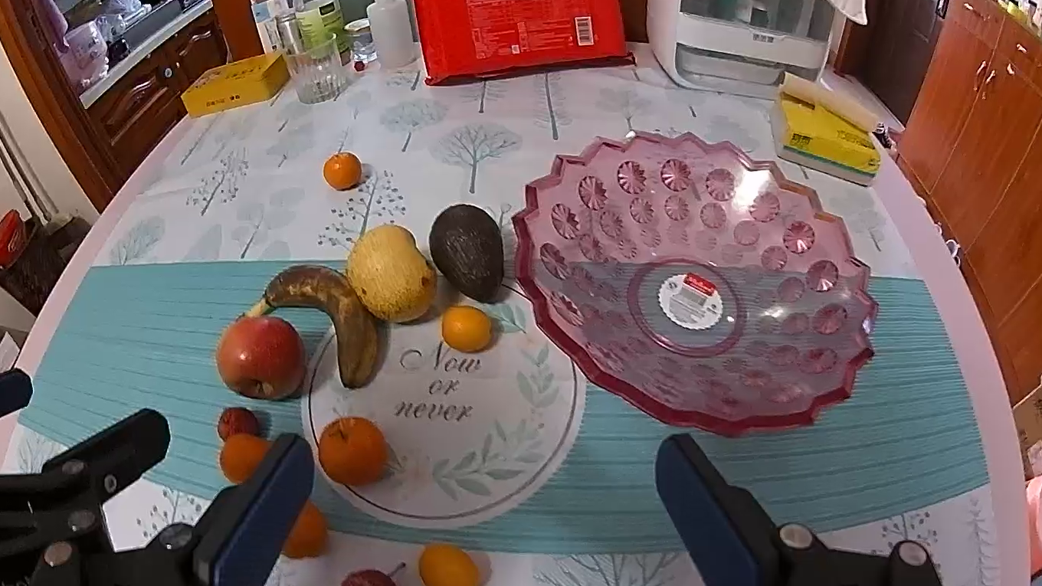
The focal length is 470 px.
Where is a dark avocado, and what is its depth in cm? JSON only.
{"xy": [467, 248], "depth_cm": 34.5}
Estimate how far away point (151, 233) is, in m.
0.473
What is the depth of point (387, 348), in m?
0.350
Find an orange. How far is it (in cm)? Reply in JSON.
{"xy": [352, 449], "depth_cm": 26.7}
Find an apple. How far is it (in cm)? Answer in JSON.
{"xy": [259, 355], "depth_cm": 29.1}
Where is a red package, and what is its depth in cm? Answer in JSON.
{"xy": [519, 13], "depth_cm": 52.6}
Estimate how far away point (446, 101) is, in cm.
56.4
